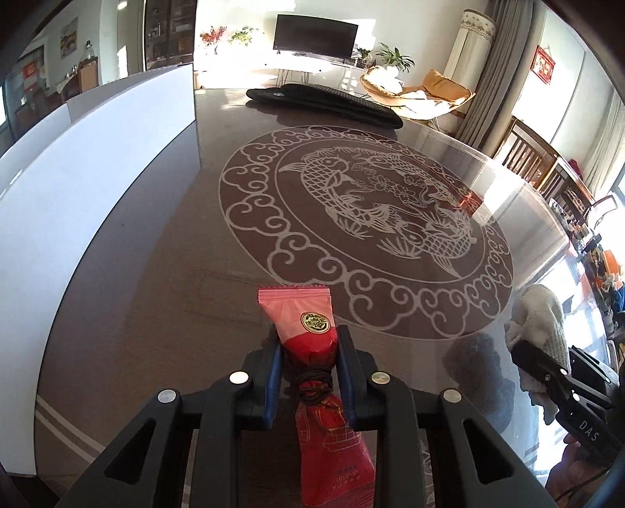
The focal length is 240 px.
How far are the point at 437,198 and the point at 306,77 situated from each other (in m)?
2.581

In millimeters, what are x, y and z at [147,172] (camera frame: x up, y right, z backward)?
(111, -177, -210)

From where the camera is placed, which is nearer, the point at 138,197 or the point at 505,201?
the point at 138,197

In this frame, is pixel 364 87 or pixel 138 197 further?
pixel 364 87

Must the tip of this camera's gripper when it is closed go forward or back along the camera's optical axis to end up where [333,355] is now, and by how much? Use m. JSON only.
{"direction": "back", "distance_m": 0.029}

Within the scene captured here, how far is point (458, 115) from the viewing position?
1.787 metres

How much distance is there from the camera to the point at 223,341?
131 mm

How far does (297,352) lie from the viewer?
0.323ft

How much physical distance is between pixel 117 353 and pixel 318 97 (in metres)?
0.455

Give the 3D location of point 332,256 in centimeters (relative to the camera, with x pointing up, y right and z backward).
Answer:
(1.1, 2.0, -17.8)

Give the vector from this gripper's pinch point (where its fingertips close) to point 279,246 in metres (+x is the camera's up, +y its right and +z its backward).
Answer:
(0.053, -0.020, -0.045)

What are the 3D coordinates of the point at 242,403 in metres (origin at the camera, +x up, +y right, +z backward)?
(-0.044, -0.021, -0.070)

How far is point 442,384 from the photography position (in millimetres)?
132

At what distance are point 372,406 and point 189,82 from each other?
1.307 feet

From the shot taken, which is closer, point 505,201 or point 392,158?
point 392,158

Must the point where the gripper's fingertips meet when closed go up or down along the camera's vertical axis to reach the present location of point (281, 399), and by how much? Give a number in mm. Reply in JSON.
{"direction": "down", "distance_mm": 35}

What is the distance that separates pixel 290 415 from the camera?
0.371ft

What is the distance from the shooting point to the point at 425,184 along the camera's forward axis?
0.887ft

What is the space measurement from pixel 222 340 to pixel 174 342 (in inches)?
1.20

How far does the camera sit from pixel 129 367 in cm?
10.8

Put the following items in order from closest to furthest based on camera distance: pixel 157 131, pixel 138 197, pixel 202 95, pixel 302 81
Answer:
pixel 138 197
pixel 157 131
pixel 202 95
pixel 302 81

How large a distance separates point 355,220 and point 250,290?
11.1 centimetres

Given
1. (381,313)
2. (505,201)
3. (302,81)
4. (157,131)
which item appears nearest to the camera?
(381,313)

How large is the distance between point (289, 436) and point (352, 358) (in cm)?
6.2

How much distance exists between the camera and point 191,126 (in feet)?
0.923

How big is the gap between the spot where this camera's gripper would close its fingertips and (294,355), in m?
0.031

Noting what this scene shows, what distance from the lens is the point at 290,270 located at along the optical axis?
0.542 ft
